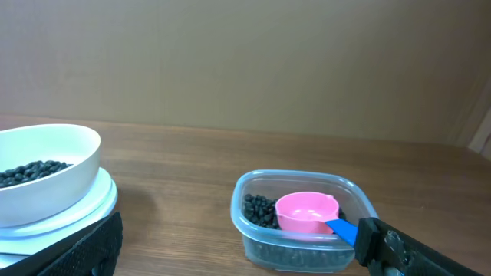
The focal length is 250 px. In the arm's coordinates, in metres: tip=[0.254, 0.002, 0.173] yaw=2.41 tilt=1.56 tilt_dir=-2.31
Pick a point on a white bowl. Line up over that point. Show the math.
White bowl: pixel (65, 142)
Spot straight below the gripper: below the picture
Gap right in the picture ≈ -0.263 m
Gap up in the picture ≈ 0.263 m
Picture right, in the arm's axes = (cos(yaw), sin(yaw)) = (cos(2.41), sin(2.41)) = (-0.744, 0.668)
Picture up, in the arm's axes = (-sin(yaw), cos(yaw)) = (-0.668, -0.744)
Move = gap right × picture right + gap up × picture up = -0.263 × (-0.744, 0.668) + 0.263 × (-0.668, -0.744) = (0.020, -0.371) m
Goal = tip + move = (0.254, 0.002) + (0.020, -0.371) = (0.274, -0.369) m
Length of the move = √(0.020² + (-0.371)²) = 0.372 m
Lined up before moving (within 0.02 m)? 0.372 ≥ 0.02, so no
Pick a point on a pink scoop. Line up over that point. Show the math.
Pink scoop: pixel (305, 208)
Spot straight below the gripper: below the picture
Gap right in the picture ≈ 0.091 m
Gap up in the picture ≈ 0.185 m
Picture right, in the arm's axes = (cos(yaw), sin(yaw)) = (cos(2.41), sin(2.41)) = (-0.744, 0.668)
Picture up, in the arm's axes = (-sin(yaw), cos(yaw)) = (-0.668, -0.744)
Move = gap right × picture right + gap up × picture up = 0.091 × (-0.744, 0.668) + 0.185 × (-0.668, -0.744) = (-0.191, -0.077) m
Goal = tip + move = (0.254, 0.002) + (-0.191, -0.077) = (0.063, -0.075) m
Length of the move = √((-0.191)² + (-0.077)²) = 0.206 m
Lined up before moving (within 0.02 m)? 0.206 ≥ 0.02, so no
